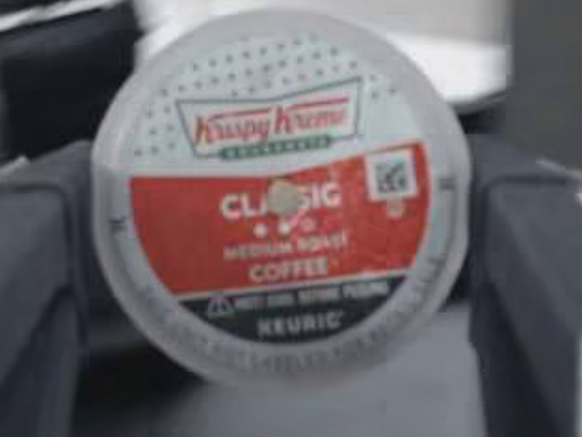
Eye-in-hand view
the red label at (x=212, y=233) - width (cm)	1.1
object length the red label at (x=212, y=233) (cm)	2.8
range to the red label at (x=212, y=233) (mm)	116
